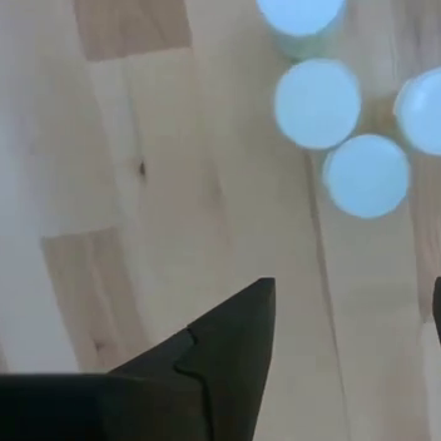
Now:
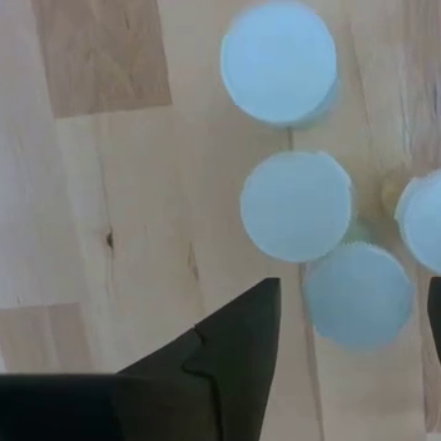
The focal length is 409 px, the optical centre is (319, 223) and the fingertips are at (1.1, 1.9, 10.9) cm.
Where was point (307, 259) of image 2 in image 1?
[328, 146]
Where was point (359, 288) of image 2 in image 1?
[368, 168]
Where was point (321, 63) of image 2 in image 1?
out of view
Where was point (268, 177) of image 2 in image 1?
[295, 80]
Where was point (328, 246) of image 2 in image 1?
[343, 136]
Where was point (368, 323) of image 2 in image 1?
[376, 196]
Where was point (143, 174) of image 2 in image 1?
[170, 108]
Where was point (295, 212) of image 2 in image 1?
[317, 108]
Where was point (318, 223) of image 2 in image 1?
[335, 115]
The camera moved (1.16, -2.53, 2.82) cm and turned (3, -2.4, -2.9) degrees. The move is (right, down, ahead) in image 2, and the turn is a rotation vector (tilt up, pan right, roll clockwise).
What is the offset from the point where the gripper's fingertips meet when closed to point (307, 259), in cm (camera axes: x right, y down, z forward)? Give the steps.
In image 1: (328, 146)
Lens distortion: small
Without the rotation = (328, 146) rotated by (-3, 2.4, 2.9) degrees = (348, 169)
Disparity in y = 169 − 259 = -90 px
Pixels from centre = 169 − 223 = -54 px
Depth = (focal length × move down − pixels from centre × move ahead) / disparity = (409 × (-2.53) − (-54) × 2.82) / (-90) = (-1034.77 − (-152.28)) / (-90) = -882.49 / (-90) = 9.8 cm
Right of the camera = (x − centre x) × depth / focal length = (307 − 319) × 9.8 / 409 = -0.3 cm
Down from the camera = (y − centre y) × depth / focal length = (259 − 223) × 9.8 / 409 = 0.9 cm
From the fingertips = (right, down, depth) − fingertips = (-0.3, 0.9, 9.8) − (1.1, 1.9, 10.9) = (-1.4, -1.0, -1.1) cm
Would closing now pinch that exact spot? maybe
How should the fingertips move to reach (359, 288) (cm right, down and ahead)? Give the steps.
In image 1: (368, 168)
Lens distortion: small
Without the rotation = (368, 168) rotated by (-3, 2.4, 2.9) degrees = (387, 192)
Disparity in y = 192 − 288 = -96 px
Pixels from centre = 192 − 223 = -31 px
Depth = (focal length × move down − pixels from centre × move ahead) / disparity = (409 × (-2.53) − (-31) × 2.82) / (-96) = (-1034.77 − (-87.42)) / (-96) = -947.35 / (-96) = 9.9 cm
Right of the camera = (x − centre x) × depth / focal length = (359 − 319) × 9.9 / 409 = 1.0 cm
Down from the camera = (y − centre y) × depth / focal length = (288 − 223) × 9.9 / 409 = 1.6 cm
From the fingertips = (right, down, depth) − fingertips = (1.0, 1.6, 9.9) − (1.1, 1.9, 10.9) = (-0.1, -0.3, -1.0) cm
Would closing now pinch that exact spot? yes
